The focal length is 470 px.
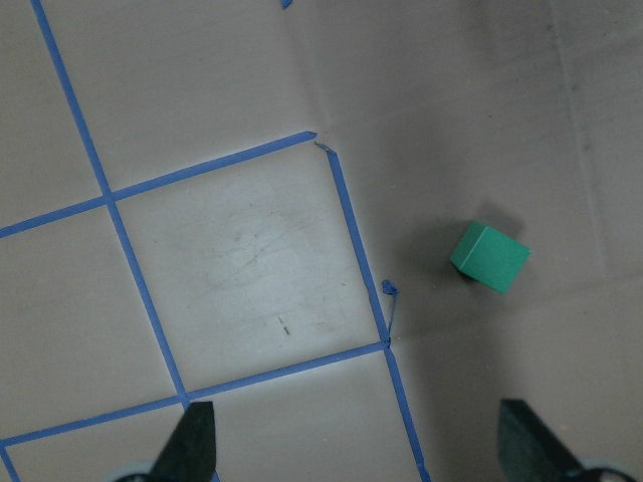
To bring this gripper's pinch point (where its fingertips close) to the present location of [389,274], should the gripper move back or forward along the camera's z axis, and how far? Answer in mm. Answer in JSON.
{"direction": "forward", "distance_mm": 332}

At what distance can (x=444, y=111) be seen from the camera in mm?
460

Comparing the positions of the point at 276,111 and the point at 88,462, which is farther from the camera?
the point at 88,462

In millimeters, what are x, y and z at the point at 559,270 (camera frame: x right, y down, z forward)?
(244, 29, 483)

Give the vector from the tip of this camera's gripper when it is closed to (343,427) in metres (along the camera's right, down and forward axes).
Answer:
(0.009, 0.151, 0.366)

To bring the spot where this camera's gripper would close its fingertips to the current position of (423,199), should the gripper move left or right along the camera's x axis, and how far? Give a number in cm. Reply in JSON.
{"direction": "right", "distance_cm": 8.9}

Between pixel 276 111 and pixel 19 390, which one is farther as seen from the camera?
pixel 19 390

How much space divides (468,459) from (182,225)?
411mm

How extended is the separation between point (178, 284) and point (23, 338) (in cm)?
19.4

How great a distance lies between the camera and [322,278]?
49.7cm

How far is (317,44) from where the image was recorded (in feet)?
1.49

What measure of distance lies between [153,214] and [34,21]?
222mm

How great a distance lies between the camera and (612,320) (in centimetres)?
49.0

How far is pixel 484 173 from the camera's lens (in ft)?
1.54

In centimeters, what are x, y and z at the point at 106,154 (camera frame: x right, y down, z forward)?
(-22.5, -9.2, 48.4)

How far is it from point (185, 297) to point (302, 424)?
7.66 inches

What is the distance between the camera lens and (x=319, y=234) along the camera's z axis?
0.49m

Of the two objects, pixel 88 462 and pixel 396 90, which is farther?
pixel 88 462

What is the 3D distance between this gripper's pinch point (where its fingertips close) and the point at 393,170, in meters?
0.34

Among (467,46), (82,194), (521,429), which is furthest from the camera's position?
(82,194)

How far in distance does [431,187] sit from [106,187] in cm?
33.8

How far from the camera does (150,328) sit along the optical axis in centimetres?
51.6

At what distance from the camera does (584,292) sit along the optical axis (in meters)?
0.49

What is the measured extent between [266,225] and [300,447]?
25.9cm

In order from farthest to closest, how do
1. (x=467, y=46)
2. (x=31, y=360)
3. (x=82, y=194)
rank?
1. (x=31, y=360)
2. (x=82, y=194)
3. (x=467, y=46)

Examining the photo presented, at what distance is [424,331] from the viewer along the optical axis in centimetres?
50.2

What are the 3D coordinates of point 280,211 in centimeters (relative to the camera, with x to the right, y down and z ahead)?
(-4.5, -3.3, 48.6)
